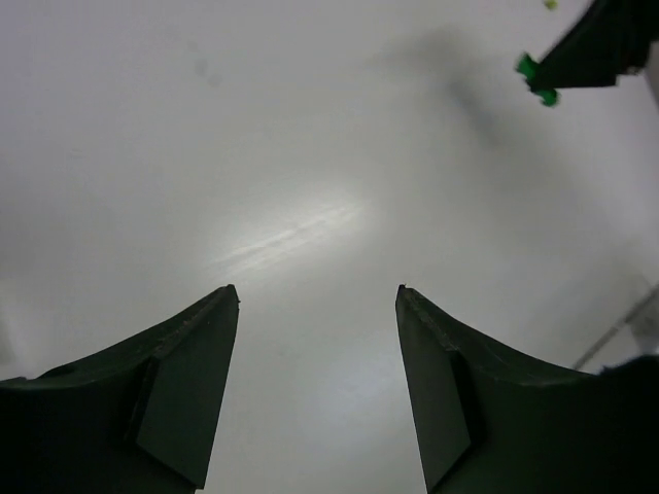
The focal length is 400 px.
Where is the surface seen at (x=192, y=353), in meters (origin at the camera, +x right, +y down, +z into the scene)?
(-0.036, 0.027, 0.104)

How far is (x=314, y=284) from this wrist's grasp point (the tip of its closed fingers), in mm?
239

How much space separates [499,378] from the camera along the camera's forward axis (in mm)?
64

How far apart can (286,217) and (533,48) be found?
0.47 m

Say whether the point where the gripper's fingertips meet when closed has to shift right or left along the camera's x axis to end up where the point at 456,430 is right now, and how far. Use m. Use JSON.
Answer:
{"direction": "right", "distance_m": 0.031}

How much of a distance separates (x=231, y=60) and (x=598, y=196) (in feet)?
1.75

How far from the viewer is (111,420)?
0.219 feet

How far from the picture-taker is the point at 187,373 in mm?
101

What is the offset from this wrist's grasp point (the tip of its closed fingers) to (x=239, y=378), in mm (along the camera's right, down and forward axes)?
(-74, 94, 197)

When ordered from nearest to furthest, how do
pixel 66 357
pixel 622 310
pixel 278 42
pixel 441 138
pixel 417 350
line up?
pixel 417 350 < pixel 66 357 < pixel 278 42 < pixel 441 138 < pixel 622 310

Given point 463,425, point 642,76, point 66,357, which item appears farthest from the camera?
point 642,76

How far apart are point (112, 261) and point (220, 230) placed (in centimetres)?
9.0

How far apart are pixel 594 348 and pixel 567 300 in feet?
0.25

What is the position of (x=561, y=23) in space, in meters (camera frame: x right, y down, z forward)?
(0.353, -0.347, 0.617)

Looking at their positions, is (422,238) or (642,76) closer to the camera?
(422,238)

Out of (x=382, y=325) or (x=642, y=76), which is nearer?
(x=382, y=325)

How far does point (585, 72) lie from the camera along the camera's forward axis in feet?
1.33

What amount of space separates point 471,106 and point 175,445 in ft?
1.70

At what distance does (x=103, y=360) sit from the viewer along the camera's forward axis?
8.2cm

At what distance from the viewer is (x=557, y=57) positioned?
1.332ft

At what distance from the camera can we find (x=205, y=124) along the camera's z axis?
370 millimetres

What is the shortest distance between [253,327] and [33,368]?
161 millimetres

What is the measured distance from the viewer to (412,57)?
484mm

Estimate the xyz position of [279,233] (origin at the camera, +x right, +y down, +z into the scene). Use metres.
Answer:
(-0.051, -0.014, 0.382)

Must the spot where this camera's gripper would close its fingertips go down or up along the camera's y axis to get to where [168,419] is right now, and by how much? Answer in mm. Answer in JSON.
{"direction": "down", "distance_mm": 20}

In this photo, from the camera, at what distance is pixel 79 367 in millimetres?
77

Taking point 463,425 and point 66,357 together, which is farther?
point 66,357
